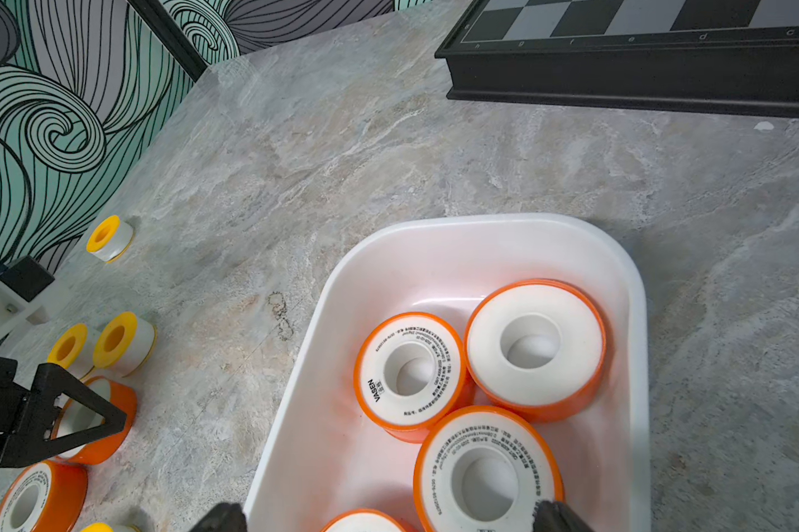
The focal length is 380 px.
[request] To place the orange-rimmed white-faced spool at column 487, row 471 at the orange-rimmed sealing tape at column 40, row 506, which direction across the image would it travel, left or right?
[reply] Left.
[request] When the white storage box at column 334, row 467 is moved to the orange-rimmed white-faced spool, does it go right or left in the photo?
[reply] Right.
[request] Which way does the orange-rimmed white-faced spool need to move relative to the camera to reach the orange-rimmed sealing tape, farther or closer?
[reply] Farther.
